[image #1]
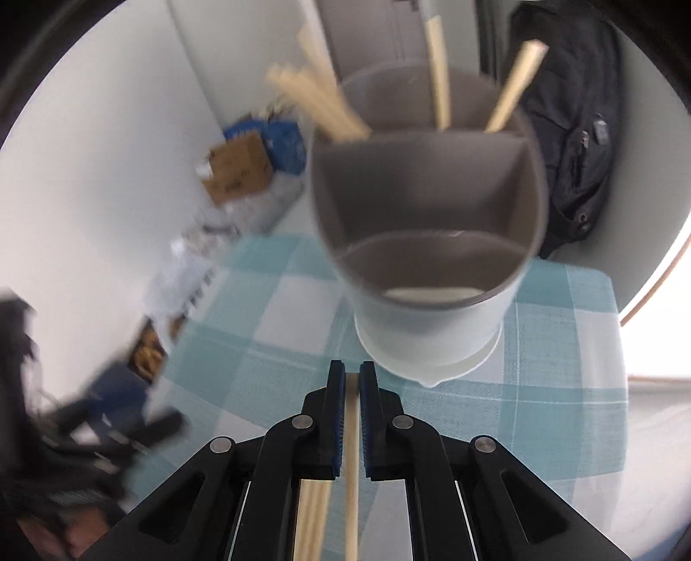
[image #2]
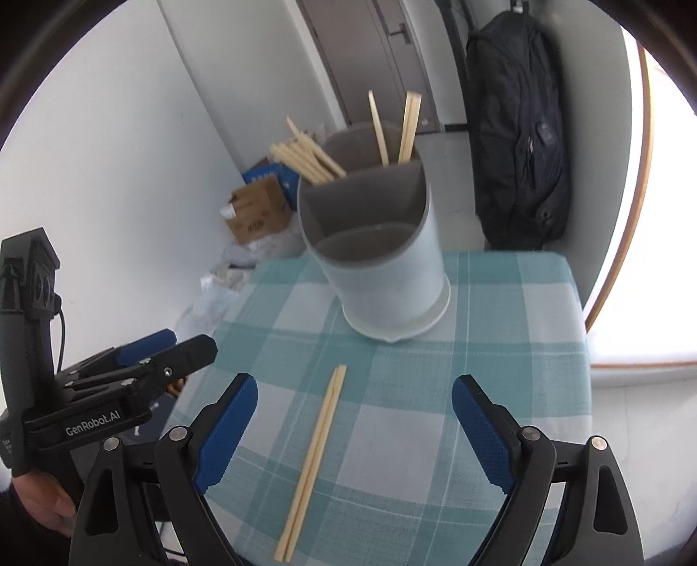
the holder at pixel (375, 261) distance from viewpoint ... 18.6 cm.
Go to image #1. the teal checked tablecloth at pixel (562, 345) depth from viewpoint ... 16.9 cm.
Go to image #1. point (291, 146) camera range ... 114.4 cm.
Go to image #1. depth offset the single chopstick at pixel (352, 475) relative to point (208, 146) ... -83.2 cm.
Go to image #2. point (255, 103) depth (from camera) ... 123.0 cm.
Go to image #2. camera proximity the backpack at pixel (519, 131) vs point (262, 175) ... The backpack at pixel (519, 131).
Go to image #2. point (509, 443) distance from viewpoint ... 6.3 cm.
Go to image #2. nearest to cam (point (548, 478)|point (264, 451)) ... Point (548, 478).
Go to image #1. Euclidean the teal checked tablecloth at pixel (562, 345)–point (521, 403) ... 6.4 cm.
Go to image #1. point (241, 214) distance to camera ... 93.4 cm.
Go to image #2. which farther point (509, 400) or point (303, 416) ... Point (303, 416).
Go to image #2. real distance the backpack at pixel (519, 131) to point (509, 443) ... 39.0 cm.
